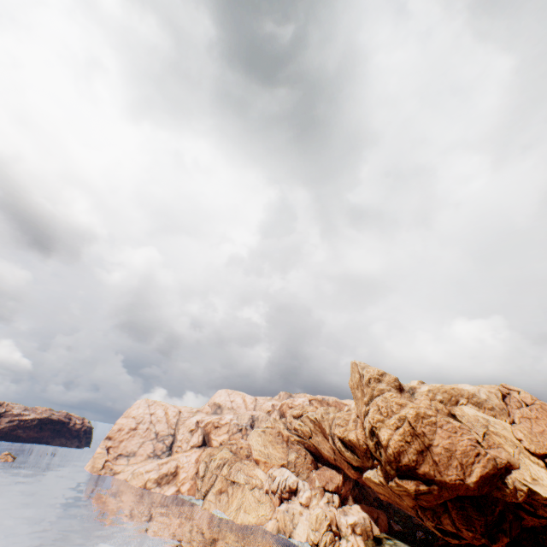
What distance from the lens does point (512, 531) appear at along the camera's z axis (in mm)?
52000

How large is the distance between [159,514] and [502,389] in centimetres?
9488

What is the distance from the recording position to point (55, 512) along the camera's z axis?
2408 inches

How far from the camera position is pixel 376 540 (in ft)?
238

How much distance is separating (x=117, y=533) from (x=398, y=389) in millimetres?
69383

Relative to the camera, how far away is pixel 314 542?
66.8 m

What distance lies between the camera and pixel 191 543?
59.0m

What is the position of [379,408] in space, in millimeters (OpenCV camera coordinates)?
(23675, 30193, 61344)

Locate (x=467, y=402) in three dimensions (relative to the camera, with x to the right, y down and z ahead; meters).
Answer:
(46.14, 30.66, 65.19)

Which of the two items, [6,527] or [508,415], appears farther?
[508,415]

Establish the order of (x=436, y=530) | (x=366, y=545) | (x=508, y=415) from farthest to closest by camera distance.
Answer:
(x=366, y=545) → (x=508, y=415) → (x=436, y=530)

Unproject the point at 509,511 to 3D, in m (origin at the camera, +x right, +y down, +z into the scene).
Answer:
(45.61, 45.94, 52.78)

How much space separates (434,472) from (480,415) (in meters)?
20.5

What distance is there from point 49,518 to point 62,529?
675 cm

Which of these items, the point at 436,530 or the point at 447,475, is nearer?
the point at 447,475

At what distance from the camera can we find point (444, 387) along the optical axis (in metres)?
67.8

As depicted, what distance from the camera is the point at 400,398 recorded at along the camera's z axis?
62.4 m

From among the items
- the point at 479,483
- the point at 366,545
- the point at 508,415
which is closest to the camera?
the point at 479,483

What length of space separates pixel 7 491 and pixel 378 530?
96.4 meters

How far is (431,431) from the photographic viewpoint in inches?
2131

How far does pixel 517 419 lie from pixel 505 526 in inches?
789

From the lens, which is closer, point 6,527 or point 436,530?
point 6,527

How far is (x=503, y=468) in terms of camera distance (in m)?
51.0
